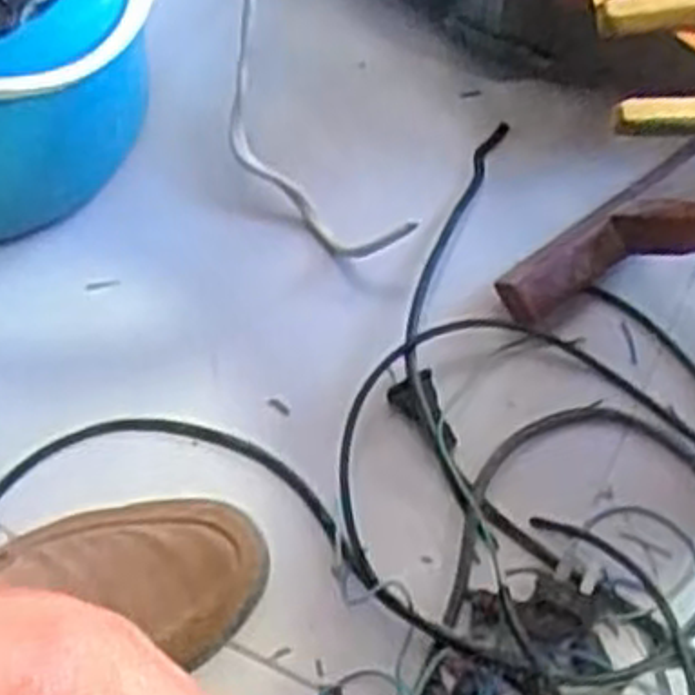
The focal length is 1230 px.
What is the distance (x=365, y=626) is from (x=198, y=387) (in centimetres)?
17.0

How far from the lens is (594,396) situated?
2.273 ft

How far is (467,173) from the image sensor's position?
0.761 meters

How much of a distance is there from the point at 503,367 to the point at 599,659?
0.170 metres

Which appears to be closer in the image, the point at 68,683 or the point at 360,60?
the point at 68,683

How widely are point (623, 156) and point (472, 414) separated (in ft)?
0.625

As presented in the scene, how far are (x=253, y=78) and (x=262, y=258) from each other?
0.124 metres

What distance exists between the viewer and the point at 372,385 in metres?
0.699

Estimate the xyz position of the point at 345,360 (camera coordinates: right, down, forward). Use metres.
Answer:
(-0.001, 0.007, 0.714)

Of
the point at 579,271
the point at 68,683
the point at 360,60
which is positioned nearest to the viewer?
the point at 68,683

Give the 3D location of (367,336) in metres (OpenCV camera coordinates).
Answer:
(0.012, -0.007, 0.723)

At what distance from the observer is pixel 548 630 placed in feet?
2.040

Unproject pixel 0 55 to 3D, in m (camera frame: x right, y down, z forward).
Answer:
(-0.160, -0.136, 0.579)

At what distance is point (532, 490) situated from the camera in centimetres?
66.7

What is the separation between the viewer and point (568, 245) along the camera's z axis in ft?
2.316

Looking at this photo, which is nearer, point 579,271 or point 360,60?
point 579,271

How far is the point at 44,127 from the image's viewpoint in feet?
2.285

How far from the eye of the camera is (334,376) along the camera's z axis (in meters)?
0.709

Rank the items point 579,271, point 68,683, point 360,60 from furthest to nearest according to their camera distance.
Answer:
point 360,60, point 579,271, point 68,683

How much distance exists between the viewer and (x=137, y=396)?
707 millimetres

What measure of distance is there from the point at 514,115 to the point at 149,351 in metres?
0.268

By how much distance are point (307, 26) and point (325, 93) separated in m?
0.055
